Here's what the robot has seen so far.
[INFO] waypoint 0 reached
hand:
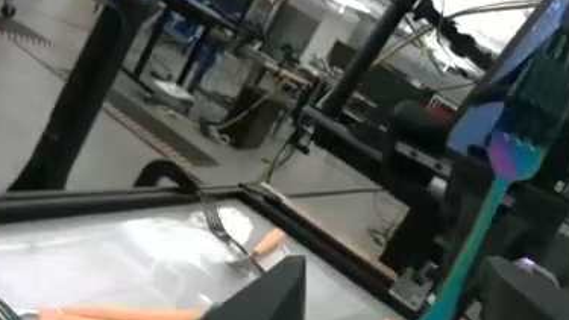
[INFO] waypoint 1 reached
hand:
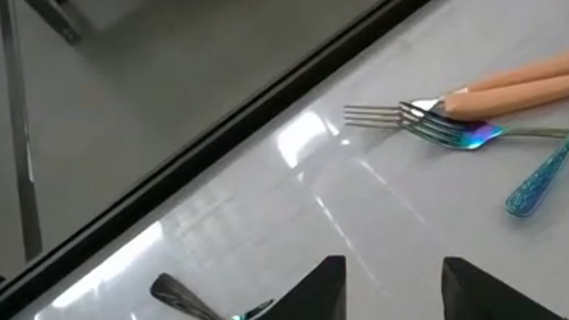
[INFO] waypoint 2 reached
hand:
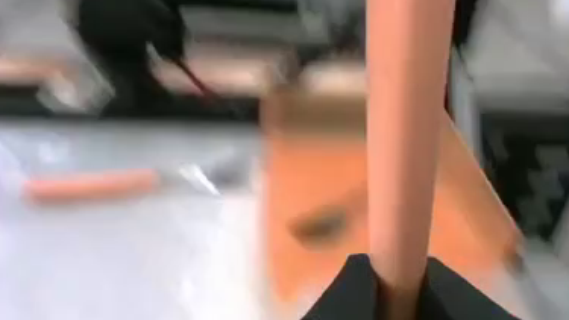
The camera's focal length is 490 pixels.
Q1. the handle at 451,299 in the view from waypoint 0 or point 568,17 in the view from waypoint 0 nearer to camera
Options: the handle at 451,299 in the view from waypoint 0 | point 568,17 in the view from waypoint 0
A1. the handle at 451,299 in the view from waypoint 0

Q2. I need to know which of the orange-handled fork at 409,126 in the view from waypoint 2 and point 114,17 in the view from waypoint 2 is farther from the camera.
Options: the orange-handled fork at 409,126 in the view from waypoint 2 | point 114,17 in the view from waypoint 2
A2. point 114,17 in the view from waypoint 2

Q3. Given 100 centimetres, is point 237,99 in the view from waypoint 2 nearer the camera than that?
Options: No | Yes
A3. Yes

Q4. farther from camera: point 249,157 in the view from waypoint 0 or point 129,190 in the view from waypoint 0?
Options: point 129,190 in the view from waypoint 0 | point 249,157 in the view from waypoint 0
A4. point 249,157 in the view from waypoint 0

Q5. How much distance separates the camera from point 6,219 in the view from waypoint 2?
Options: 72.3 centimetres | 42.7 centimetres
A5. 42.7 centimetres

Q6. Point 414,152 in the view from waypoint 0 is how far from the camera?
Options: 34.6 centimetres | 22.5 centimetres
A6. 34.6 centimetres

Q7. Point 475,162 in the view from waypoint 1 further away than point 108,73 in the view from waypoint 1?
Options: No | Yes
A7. No

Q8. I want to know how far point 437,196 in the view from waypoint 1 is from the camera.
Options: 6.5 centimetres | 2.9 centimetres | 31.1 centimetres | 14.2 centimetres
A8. 31.1 centimetres

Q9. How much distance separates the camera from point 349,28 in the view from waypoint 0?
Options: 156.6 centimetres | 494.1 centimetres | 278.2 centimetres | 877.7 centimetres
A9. 494.1 centimetres

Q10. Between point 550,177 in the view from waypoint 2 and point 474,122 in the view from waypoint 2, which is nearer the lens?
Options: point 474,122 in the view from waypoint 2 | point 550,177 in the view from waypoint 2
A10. point 474,122 in the view from waypoint 2

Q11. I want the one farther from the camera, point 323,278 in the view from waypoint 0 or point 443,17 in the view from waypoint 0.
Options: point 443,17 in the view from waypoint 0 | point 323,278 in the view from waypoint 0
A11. point 443,17 in the view from waypoint 0

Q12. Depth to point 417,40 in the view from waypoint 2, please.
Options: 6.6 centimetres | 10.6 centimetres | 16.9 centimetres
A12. 6.6 centimetres

